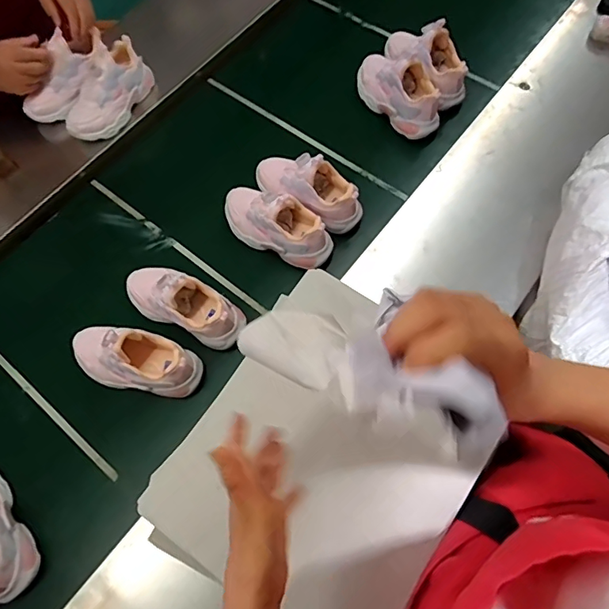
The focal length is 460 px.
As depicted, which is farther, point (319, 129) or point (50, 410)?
point (319, 129)

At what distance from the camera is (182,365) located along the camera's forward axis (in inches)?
24.51

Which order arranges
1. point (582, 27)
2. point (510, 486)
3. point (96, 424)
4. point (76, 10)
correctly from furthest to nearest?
1. point (582, 27)
2. point (76, 10)
3. point (96, 424)
4. point (510, 486)

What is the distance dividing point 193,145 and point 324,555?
737 mm

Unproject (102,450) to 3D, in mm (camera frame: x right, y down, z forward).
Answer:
(-288, 209, 656)

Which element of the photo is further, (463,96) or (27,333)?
(463,96)

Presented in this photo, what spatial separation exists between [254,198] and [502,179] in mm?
414

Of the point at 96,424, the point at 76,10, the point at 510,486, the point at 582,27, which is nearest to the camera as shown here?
the point at 510,486

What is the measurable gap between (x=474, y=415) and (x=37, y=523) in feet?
2.188

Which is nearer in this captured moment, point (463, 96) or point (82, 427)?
point (82, 427)

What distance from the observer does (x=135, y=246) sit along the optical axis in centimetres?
78.2

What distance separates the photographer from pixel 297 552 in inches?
18.62

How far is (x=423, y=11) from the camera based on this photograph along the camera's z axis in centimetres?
117.4

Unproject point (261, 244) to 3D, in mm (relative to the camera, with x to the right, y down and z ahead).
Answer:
(-71, -97, 750)

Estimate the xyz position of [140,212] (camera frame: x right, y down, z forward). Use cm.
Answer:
(-29.2, -16.3, 81.6)

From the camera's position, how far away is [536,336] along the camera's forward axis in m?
0.641

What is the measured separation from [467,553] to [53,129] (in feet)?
3.104

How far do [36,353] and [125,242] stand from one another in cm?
22.4

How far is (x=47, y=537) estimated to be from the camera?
2.053ft

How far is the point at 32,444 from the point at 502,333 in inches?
26.70

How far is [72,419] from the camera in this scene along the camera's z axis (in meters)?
0.677

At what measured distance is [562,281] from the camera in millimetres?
584

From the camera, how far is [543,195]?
30.35 inches
